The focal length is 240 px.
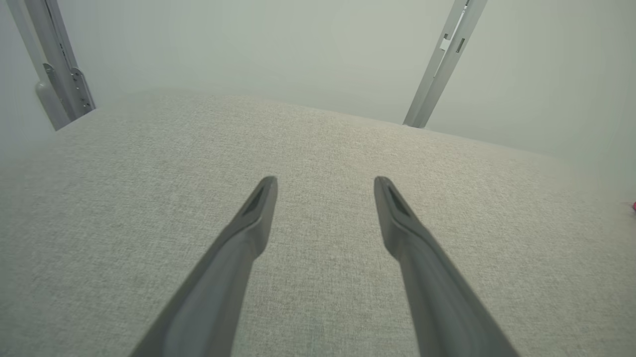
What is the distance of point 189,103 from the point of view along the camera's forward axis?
0.35 metres

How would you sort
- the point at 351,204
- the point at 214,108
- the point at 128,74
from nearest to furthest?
the point at 351,204, the point at 214,108, the point at 128,74

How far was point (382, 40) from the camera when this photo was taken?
596mm

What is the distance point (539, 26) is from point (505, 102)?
20.0cm

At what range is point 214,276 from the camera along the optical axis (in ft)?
0.20

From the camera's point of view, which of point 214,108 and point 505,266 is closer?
point 505,266

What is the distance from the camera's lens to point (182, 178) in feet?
0.74

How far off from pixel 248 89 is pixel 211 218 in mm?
565

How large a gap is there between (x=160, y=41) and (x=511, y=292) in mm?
828

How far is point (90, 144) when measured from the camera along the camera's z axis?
248 mm

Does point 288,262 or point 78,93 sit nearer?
point 288,262

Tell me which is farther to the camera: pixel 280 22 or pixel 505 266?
pixel 280 22

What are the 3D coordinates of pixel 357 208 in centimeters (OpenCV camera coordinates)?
(3.8, 3.5, 23.1)

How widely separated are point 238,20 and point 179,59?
20.0 centimetres

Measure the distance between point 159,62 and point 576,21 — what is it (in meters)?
1.07

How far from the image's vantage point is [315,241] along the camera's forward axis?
0.20m

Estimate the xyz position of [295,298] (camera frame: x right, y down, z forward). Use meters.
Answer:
(-0.015, 0.086, 0.161)

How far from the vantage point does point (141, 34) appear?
597 millimetres

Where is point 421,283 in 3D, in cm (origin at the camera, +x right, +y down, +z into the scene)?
(2.8, 3.0, 6.4)

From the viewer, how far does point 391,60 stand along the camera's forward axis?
62.4 centimetres

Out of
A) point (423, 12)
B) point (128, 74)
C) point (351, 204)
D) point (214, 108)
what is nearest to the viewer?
point (351, 204)

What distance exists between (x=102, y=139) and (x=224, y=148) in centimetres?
13.3

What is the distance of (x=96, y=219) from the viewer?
0.588 ft
